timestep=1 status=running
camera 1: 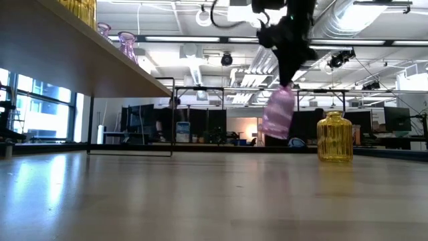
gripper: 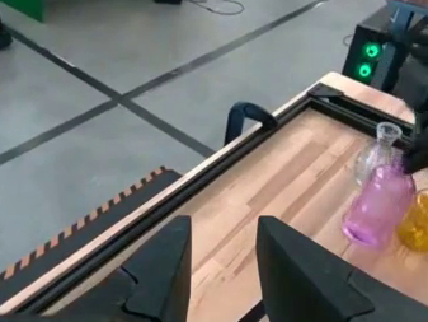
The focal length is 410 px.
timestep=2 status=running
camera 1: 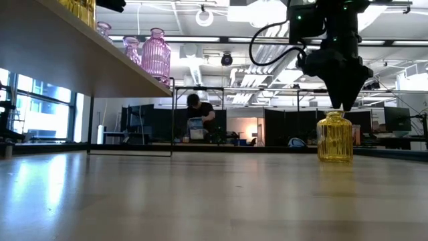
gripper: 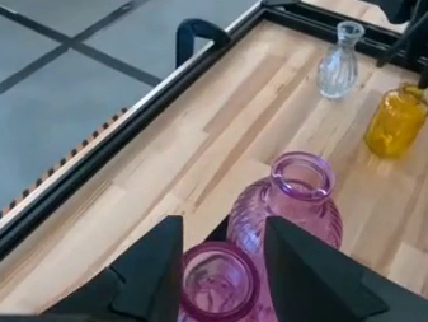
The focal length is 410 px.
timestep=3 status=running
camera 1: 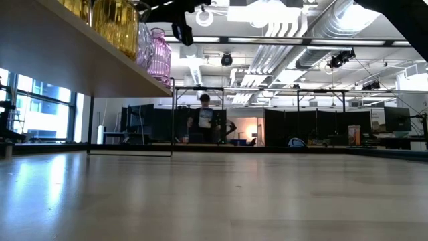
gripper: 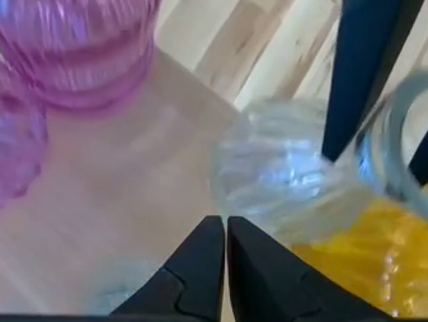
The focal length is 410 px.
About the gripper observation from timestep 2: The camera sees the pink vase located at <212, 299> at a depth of 0.17 m.
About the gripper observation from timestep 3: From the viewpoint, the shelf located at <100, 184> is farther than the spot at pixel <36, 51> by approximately 0.08 m.
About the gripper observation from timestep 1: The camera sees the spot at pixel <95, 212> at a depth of 1.73 m.
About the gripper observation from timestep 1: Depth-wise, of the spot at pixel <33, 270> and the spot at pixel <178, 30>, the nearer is the spot at pixel <33, 270>.
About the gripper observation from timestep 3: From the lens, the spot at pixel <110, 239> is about 0.19 m away.
